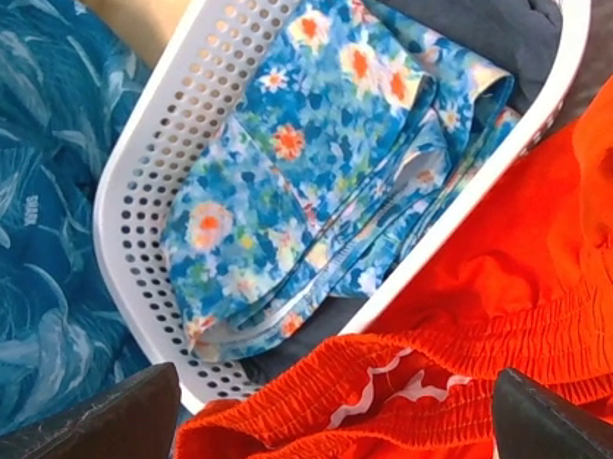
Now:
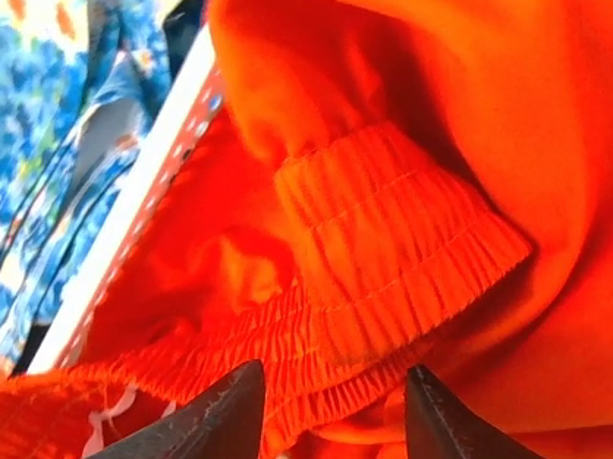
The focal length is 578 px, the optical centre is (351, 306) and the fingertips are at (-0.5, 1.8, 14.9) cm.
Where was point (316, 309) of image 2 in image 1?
[598, 332]
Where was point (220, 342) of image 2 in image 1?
[480, 335]
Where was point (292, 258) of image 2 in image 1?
[538, 283]
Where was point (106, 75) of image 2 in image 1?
[418, 126]
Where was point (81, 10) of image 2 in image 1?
[414, 82]
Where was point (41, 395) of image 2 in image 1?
[354, 348]
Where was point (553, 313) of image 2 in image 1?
out of view
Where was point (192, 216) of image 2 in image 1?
[468, 239]
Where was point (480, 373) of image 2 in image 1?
out of view
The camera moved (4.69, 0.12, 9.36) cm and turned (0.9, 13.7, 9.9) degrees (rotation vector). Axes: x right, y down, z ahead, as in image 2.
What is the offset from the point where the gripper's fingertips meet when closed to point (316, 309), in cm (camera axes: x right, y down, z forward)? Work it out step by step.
Match in image 1: (598, 332)
Lens distortion: small
Without the rotation = (598, 332) rotated by (-0.9, -13.7, -9.9) degrees = (449, 310)
Shift in x = 449 - 316 = 133 px
Pixels from centre = 449 - 351 = 98 px
Depth = (focal length * move right - pixels from centre * move ahead) / shift = (578 * 4.69 - 98 * 9.36) / 133 = (2710.82 - 917.28) / 133 = 1793.54 / 133 = 13.5 cm
Right of the camera = (x - centre x) * depth / focal length = (316 - 351) * 13.5 / 578 = -0.8 cm
Down from the camera = (y - centre y) * depth / focal length = (309 - 306) * 13.5 / 578 = 0.1 cm
Offset = (right, down, depth) - fingertips = (-0.8, 0.1, 13.5) - (-0.5, 1.8, 14.9) = (-0.3, -1.7, -1.4) cm
Would the fingertips close on that exact spot? no
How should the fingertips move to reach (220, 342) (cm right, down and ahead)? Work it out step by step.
Match in image 1: (480, 335)
Lens distortion: small
Without the rotation = (480, 335) rotated by (-0.9, -13.7, -9.9) degrees = (344, 333)
Shift in x = 344 - 220 = 124 px
Pixels from centre = 344 - 351 = -7 px
Depth = (focal length * move right - pixels from centre * move ahead) / shift = (578 * 4.69 - (-7) * 9.36) / 124 = (2710.82 - (-65.52)) / 124 = 2776.34 / 124 = 22.4 cm
Right of the camera = (x - centre x) * depth / focal length = (220 - 351) * 22.4 / 578 = -5.1 cm
Down from the camera = (y - centre y) * depth / focal length = (342 - 306) * 22.4 / 578 = 1.4 cm
Offset = (right, down, depth) - fingertips = (-5.1, 1.4, 22.4) - (-0.5, 1.8, 14.9) = (-4.6, -0.4, 7.5) cm
Would the fingertips close on that exact spot? no
